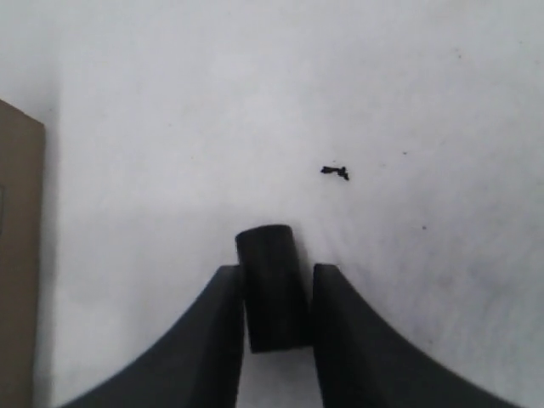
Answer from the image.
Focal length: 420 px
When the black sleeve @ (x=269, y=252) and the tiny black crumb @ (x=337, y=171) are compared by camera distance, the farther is the tiny black crumb.
